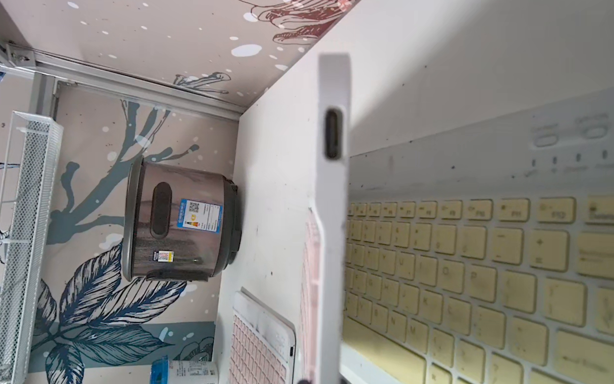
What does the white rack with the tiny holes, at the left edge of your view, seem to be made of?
Metal mesh
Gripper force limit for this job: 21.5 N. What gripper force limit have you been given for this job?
21.5 N
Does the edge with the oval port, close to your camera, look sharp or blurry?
It looks somewhat blurry.
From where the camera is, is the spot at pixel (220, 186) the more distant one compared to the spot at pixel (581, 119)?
yep
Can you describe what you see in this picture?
I see a sideways view of a white surface with keyboards that have yellowish and pink keys, a dark see-through container with labels, and a wall with a leafy pattern.
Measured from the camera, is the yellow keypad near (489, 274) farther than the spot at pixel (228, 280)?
nope
